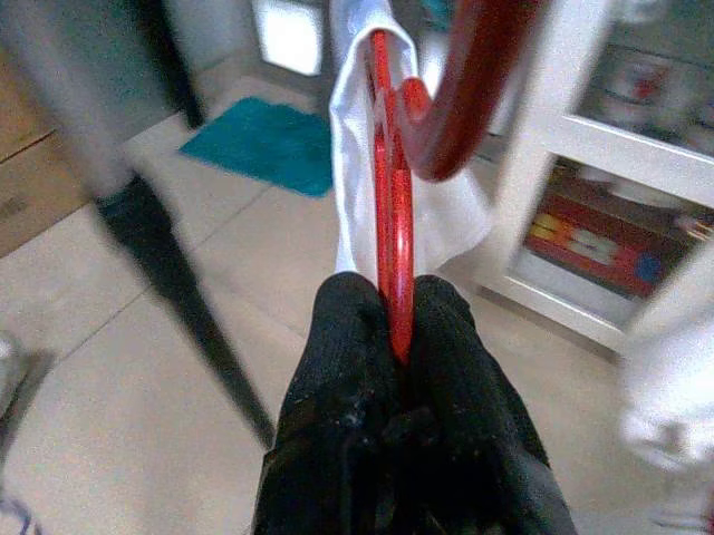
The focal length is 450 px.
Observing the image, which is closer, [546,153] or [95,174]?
[95,174]

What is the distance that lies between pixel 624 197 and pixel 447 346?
73.0cm

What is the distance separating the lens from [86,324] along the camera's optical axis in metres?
0.956

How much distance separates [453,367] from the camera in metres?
0.067

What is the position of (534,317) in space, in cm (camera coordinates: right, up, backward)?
(36.0, -11.1, -91.8)

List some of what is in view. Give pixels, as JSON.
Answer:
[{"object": "red hanger", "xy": [393, 213]}]

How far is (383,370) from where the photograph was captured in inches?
2.66

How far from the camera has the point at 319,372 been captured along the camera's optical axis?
0.066 metres

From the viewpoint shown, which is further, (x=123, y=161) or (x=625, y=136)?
(x=625, y=136)

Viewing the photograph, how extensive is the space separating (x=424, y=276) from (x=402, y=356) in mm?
23

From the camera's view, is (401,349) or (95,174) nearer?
(401,349)

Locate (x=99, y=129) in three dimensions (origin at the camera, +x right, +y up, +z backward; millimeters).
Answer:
(-102, 53, -175)

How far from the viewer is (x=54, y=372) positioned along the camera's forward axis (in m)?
0.898

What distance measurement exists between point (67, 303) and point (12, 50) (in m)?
1.019

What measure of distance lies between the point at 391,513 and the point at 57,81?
0.567ft

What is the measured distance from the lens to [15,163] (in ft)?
3.289

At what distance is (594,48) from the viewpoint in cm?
53.0

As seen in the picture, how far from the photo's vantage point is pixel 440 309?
0.261 feet
